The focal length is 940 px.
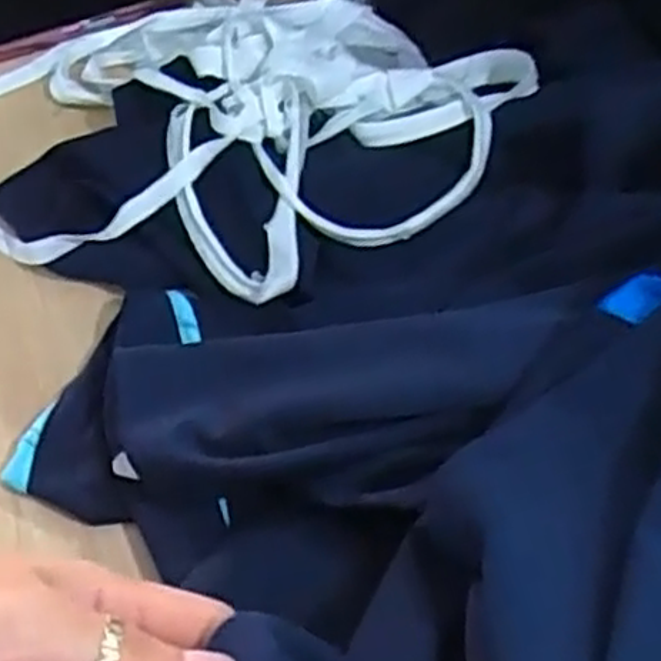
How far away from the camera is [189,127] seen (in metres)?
0.49

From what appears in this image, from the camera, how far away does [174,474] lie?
1.286 feet

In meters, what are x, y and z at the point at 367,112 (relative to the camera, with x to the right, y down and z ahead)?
(0.020, -0.122, 0.526)

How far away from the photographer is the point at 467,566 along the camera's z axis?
1.138 ft

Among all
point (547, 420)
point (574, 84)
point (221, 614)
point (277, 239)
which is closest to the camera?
point (221, 614)

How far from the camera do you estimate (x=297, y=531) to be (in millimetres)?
378

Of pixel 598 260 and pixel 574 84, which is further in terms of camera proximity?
pixel 574 84

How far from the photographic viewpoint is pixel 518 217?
469mm

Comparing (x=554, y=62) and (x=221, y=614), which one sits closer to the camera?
(x=221, y=614)

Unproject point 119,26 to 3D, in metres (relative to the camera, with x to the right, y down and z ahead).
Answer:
(-0.136, -0.198, 0.585)

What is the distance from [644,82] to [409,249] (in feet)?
0.47

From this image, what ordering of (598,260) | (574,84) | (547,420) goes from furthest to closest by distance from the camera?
(574,84)
(598,260)
(547,420)

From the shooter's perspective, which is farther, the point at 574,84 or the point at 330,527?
the point at 574,84

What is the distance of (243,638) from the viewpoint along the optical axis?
0.895ft

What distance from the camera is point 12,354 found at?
461 millimetres

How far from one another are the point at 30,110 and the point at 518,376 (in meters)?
0.35

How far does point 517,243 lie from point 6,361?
0.26 meters

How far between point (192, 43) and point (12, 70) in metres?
0.13

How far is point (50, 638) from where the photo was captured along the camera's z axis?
240mm

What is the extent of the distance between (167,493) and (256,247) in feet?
0.46

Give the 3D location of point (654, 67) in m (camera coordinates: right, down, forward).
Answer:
(0.164, -0.136, 0.507)

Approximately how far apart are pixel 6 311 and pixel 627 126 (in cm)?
32.3

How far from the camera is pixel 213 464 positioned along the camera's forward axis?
1.254 feet
